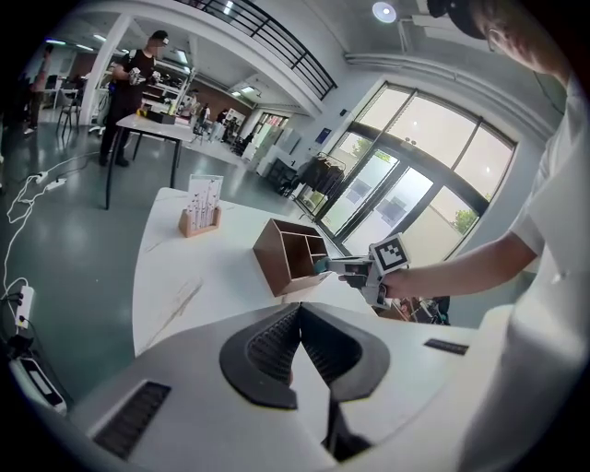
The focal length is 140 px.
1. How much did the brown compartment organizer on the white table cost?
I can't tell its price from the photo.
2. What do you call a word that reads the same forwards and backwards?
A palindrome
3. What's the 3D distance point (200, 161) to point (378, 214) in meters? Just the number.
4.01
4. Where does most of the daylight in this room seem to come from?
It comes through the large glass doors and windows on the right.
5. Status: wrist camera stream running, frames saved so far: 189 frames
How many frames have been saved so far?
So far, 189 frames have been saved.
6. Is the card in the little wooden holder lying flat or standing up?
Standing upright
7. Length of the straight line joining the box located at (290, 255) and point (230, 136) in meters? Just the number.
7.42
